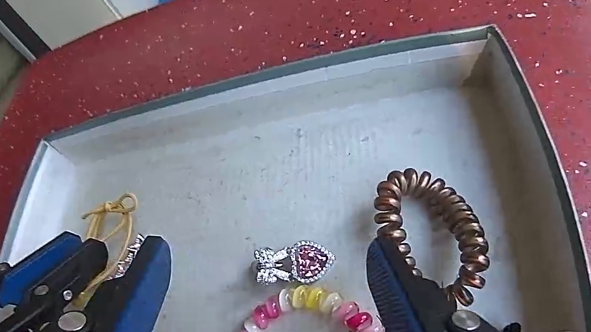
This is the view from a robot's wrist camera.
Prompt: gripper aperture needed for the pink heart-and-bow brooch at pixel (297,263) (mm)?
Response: 16

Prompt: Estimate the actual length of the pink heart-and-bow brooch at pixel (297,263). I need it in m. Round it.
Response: 0.03

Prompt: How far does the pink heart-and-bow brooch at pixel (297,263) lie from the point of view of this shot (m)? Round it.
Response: 0.15

